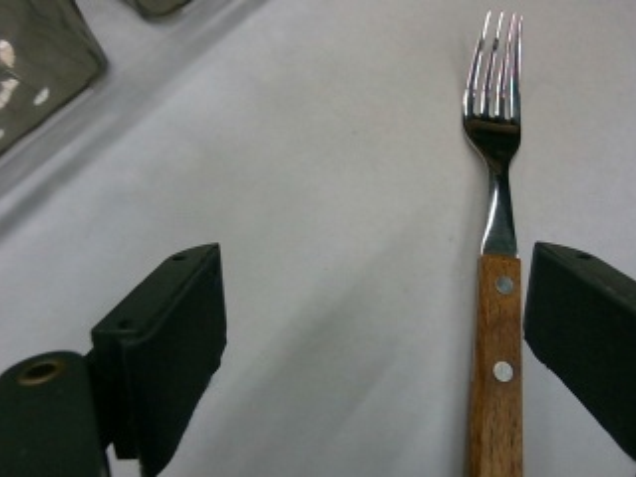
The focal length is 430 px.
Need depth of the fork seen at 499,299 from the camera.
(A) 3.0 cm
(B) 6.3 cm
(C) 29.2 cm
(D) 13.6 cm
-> D
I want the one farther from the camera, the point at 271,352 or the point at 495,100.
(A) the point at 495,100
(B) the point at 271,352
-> A
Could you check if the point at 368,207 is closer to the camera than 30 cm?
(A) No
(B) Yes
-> B
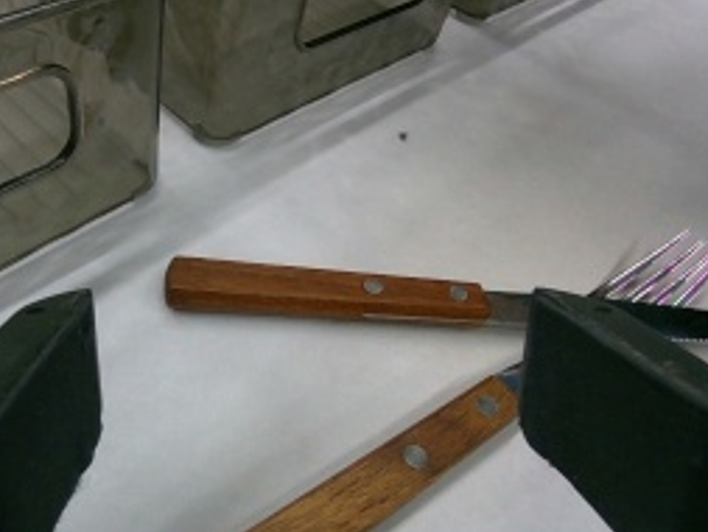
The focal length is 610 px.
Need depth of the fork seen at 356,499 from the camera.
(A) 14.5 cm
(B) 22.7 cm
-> A
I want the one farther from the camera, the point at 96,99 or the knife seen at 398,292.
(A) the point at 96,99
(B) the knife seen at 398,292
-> B
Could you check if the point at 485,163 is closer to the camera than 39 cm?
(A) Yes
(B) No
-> A
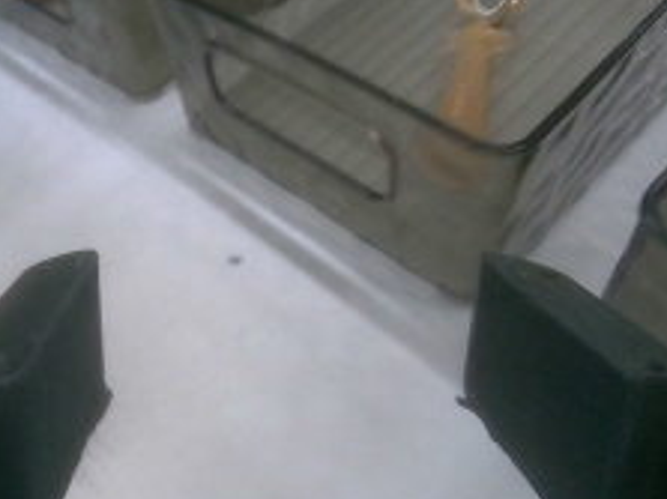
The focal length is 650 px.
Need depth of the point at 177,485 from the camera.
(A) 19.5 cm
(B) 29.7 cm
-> A
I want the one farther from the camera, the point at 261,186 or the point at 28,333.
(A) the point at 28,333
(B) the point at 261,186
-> B
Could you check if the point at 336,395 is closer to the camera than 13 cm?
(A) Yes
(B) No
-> B
